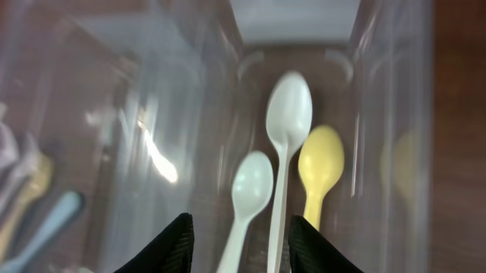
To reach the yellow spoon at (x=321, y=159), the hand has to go right.
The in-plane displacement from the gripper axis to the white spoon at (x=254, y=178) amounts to 0.010 m to the right and 0.046 m down.
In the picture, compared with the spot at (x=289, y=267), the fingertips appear higher.
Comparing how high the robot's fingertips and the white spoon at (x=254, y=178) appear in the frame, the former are lower.
